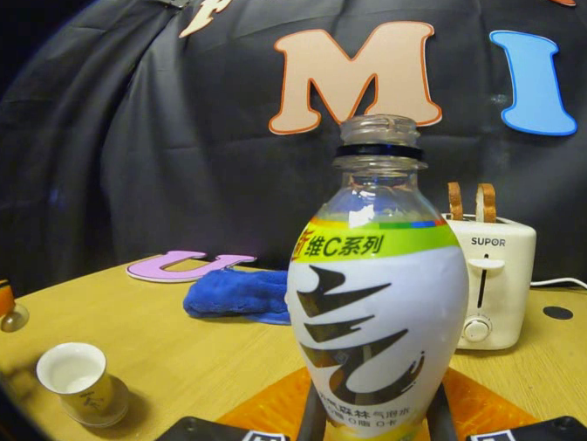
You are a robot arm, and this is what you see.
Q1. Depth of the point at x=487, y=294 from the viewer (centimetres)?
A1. Looks like 24.7cm.

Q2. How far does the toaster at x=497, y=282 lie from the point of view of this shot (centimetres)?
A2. That's 24.1cm.

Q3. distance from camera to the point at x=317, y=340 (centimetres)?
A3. It's about 7.7cm away.

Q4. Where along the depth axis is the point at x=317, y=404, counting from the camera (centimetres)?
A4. The depth is 9.0cm.

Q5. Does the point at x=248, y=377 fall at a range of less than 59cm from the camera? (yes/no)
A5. yes

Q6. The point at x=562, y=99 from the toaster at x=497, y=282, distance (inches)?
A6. Close to 20.8in.

